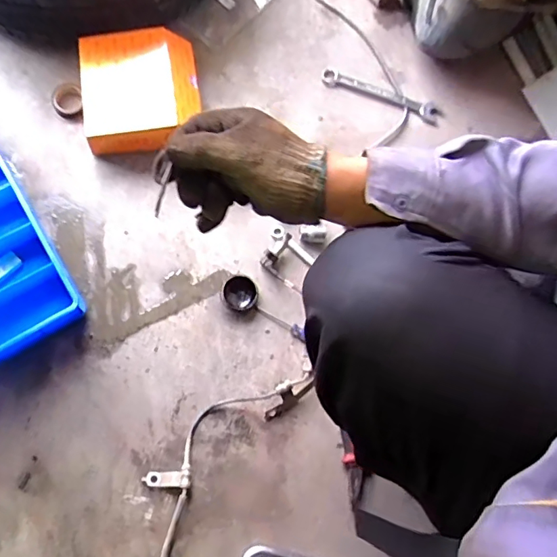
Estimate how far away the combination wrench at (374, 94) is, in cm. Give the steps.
Edges: (322, 74), (441, 117)
Actual size across the line of sight ~ 22.3 cm
Size in pixels = sqrt((441 - 322)**2 + (117 - 74)**2) = 127 px
Focal length ~ 490 px
Distance = focal length * actual size / size in pixels = 490 * 22.3 / 127 = 86.0 cm
